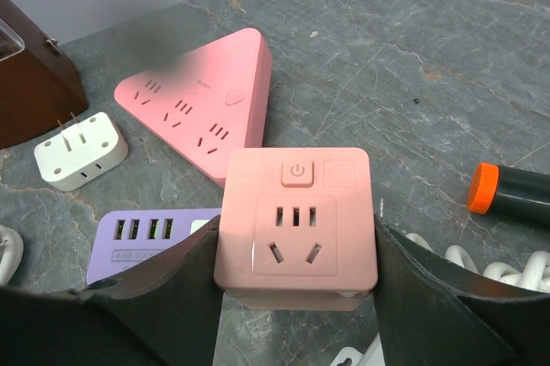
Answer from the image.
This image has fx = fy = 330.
Operator: If the pink cube socket adapter located at <296, 258> were spun around to face directly away from the orange cap located at <483, 186>, which side of the picture would it be facing, right or left?
Robot: Left.
Operator: In a camera frame with z pointing forward, is the z-offset from the pink cube socket adapter located at <296, 258> to the orange cap located at <483, 186> positive or negative?
Robot: Positive.
Operator: Sorting the image centre and the orange cap located at <483, 186> by x descending, which comes first, the centre or the object?
Robot: The object.
Operator: If the pink cube socket adapter located at <296, 258> gets picked up only if it is not closer to the camera than the purple power strip located at <137, 232>, does the pink cube socket adapter located at <296, 258> get picked up?
Robot: No.
Operator: A sideways reach starts at the pink cube socket adapter located at <296, 258> and ends at the purple power strip located at <137, 232>. Which image direction is that, left or right?
Robot: Left.
Operator: Would the purple power strip located at <137, 232> be in the half of this photo touching the neighbouring image if the neighbour went on the right?
Robot: No.
